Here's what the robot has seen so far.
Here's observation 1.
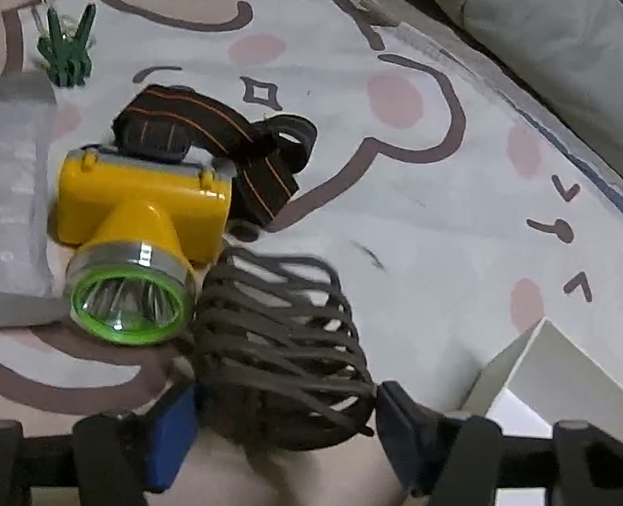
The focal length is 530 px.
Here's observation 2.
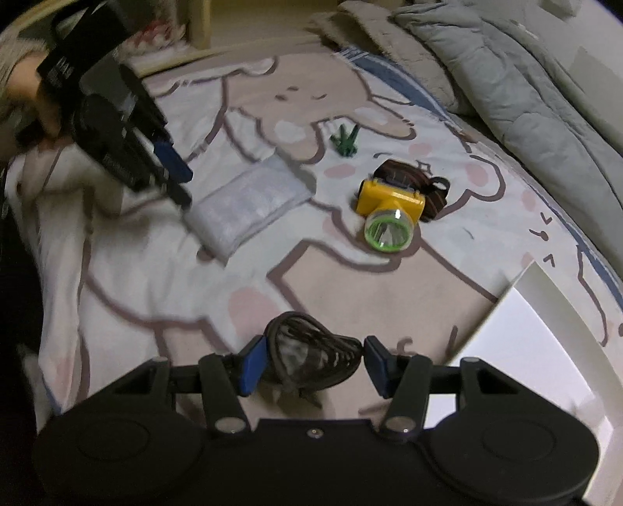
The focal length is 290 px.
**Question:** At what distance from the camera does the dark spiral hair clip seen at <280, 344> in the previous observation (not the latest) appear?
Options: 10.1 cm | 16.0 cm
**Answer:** 16.0 cm

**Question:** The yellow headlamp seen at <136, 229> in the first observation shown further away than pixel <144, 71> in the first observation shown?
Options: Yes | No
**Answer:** No

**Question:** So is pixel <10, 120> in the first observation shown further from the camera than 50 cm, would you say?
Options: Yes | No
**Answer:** No

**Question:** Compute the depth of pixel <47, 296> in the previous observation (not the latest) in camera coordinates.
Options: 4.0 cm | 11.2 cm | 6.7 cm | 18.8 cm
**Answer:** 18.8 cm

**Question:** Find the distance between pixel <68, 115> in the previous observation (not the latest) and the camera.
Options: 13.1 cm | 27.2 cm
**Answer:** 27.2 cm

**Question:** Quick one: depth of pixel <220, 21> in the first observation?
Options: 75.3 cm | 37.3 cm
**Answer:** 37.3 cm

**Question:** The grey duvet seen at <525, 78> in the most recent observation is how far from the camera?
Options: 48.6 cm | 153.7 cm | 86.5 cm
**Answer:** 48.6 cm

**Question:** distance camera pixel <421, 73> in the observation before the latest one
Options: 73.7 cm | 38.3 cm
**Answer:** 38.3 cm

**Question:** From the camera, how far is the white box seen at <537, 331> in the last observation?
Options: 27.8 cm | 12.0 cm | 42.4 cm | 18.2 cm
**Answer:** 27.8 cm

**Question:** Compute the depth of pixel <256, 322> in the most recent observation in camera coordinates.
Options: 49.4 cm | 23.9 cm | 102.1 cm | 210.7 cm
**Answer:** 23.9 cm

